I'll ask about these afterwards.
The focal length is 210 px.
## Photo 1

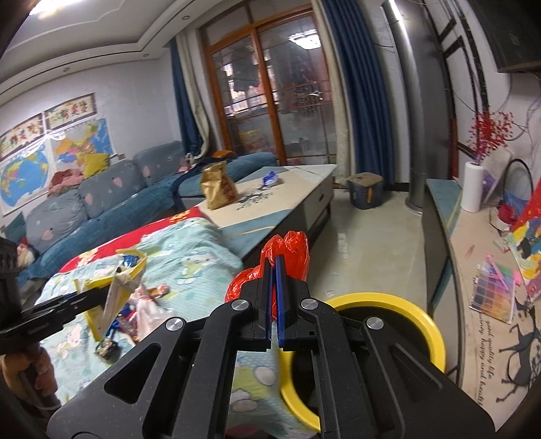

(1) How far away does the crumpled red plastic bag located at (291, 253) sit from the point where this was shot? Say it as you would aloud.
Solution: thirteen centimetres
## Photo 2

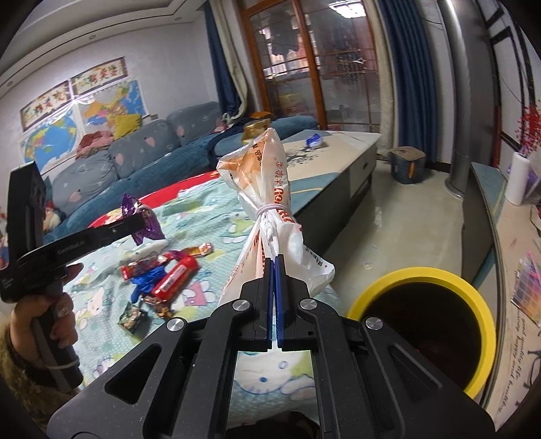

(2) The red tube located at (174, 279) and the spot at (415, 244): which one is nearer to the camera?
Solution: the red tube located at (174, 279)
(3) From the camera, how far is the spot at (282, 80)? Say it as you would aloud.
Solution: two hundred thirty-three centimetres
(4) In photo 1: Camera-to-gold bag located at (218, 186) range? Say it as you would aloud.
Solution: one hundred thirteen centimetres
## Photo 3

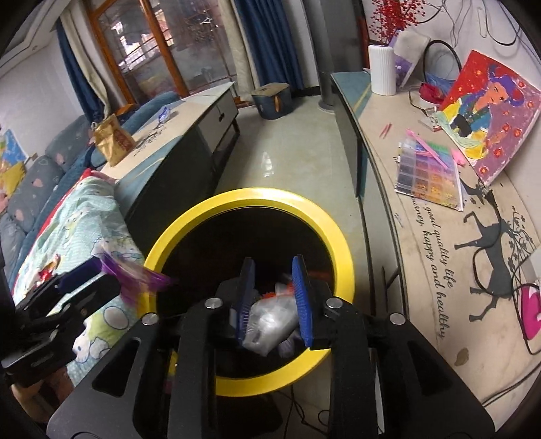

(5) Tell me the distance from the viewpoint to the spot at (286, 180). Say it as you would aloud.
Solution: one hundred six centimetres
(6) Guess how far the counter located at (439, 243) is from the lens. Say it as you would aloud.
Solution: twenty-four centimetres
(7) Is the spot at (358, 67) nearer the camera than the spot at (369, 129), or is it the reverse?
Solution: the spot at (369, 129)
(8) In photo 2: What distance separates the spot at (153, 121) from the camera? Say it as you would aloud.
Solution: two hundred forty-one centimetres
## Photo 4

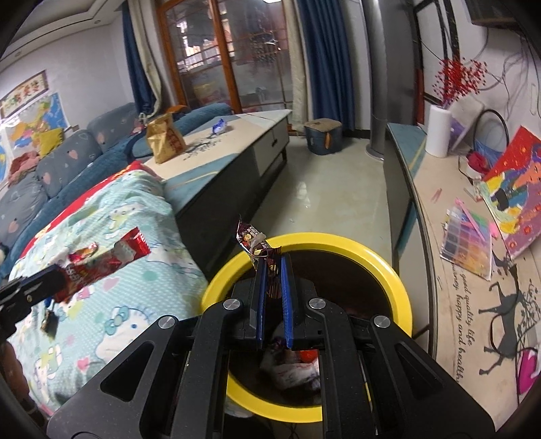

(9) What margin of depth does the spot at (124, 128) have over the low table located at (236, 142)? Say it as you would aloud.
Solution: one hundred twenty-two centimetres
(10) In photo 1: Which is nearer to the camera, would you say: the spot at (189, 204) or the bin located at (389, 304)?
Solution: the bin located at (389, 304)
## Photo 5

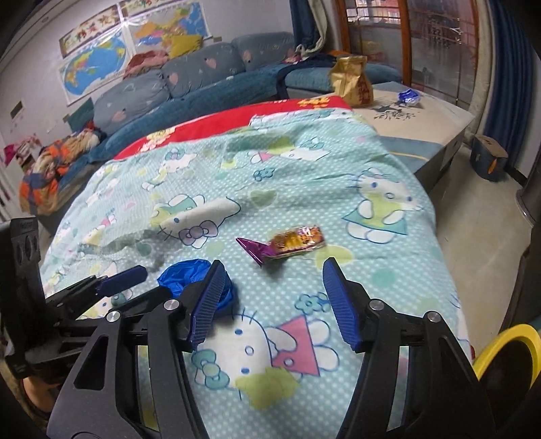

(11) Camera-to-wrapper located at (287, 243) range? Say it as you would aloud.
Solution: twenty centimetres
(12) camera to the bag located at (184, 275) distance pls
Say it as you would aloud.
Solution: eighteen centimetres
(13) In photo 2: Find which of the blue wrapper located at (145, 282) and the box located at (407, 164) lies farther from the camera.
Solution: the box
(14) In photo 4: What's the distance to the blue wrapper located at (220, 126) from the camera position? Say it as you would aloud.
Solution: one hundred sixteen centimetres
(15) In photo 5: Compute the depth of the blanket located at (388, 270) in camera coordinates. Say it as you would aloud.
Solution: sixteen centimetres
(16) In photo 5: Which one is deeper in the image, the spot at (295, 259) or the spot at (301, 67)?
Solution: the spot at (301, 67)
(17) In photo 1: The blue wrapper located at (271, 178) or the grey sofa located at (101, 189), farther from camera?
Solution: the grey sofa
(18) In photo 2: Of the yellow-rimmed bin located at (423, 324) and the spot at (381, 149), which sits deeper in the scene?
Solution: the spot at (381, 149)
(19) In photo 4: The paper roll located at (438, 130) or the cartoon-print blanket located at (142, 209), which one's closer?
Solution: the cartoon-print blanket
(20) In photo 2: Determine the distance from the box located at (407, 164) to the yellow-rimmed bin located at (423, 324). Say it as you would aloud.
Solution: one hundred forty-two centimetres
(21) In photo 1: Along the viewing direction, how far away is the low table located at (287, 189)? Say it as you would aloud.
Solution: one hundred twenty-three centimetres
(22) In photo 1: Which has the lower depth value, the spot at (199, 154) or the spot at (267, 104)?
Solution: the spot at (267, 104)
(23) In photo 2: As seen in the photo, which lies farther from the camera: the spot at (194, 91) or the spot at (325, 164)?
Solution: the spot at (194, 91)
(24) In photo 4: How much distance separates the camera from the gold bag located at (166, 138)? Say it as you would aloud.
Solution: ninety-five centimetres
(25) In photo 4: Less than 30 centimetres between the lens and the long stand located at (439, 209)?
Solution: no
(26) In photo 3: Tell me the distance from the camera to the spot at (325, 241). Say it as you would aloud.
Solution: twenty-three centimetres
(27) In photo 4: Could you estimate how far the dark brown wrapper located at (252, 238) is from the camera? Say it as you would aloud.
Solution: fourteen centimetres
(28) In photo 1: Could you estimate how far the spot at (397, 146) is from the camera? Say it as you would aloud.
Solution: one hundred sixty-two centimetres
